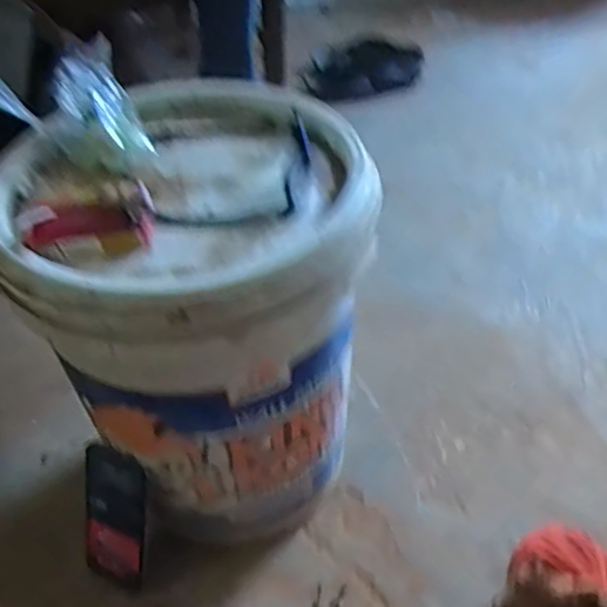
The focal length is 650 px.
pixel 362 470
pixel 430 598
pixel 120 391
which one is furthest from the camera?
pixel 362 470

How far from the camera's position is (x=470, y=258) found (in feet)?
3.432

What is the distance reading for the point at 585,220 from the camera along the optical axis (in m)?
1.100

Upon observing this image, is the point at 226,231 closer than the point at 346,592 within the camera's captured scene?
Yes

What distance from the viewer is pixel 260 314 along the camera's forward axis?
1.512 feet

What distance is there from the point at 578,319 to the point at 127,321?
715mm

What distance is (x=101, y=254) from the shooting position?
49.4 cm

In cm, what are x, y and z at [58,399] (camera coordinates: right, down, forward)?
(-32.1, 13.0, 84.9)

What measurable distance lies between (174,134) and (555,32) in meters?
1.362

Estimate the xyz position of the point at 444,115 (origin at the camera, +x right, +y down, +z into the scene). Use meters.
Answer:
(0.285, -0.366, 1.381)

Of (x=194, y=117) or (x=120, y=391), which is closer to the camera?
(x=120, y=391)

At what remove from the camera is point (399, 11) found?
1675mm

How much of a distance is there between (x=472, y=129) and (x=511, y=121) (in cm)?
8.5

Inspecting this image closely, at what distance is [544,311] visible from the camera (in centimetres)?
94.8

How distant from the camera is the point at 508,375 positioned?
2.825ft

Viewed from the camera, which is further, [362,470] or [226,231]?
[362,470]

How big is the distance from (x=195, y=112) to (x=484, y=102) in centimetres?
92.7

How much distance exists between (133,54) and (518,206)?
872mm

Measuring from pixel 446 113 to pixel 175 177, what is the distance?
3.094ft

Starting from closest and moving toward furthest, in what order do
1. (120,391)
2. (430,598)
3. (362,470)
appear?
1. (120,391)
2. (430,598)
3. (362,470)

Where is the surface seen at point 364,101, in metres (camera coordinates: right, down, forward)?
(0.127, -0.401, 1.415)

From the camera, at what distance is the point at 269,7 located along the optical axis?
4.306ft

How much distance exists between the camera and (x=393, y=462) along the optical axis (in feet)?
2.506
